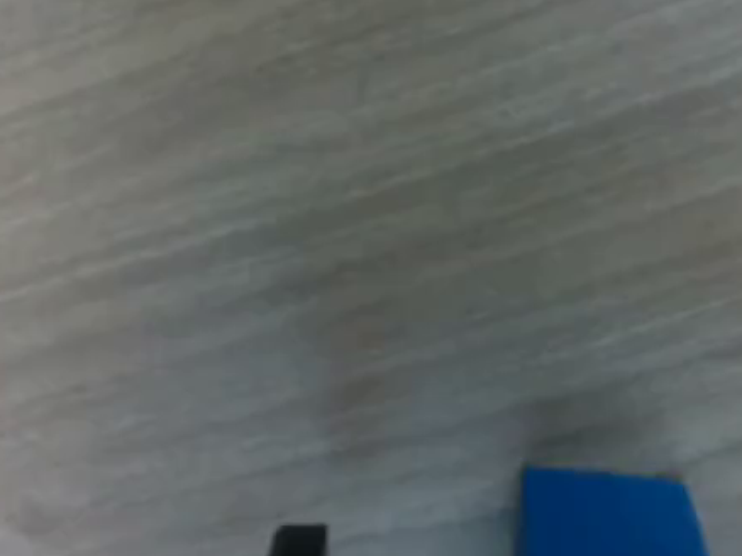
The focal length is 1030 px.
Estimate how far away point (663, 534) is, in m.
0.15
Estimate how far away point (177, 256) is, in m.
0.16
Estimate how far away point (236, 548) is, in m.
0.17
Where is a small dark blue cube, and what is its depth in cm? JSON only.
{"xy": [602, 533], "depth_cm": 14.6}
